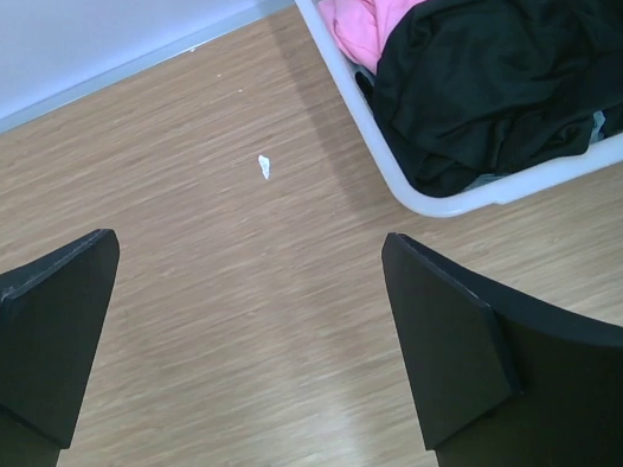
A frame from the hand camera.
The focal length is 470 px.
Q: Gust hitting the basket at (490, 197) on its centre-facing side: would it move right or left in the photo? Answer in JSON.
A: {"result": "right"}
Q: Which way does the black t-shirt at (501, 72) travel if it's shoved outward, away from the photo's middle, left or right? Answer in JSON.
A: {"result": "right"}
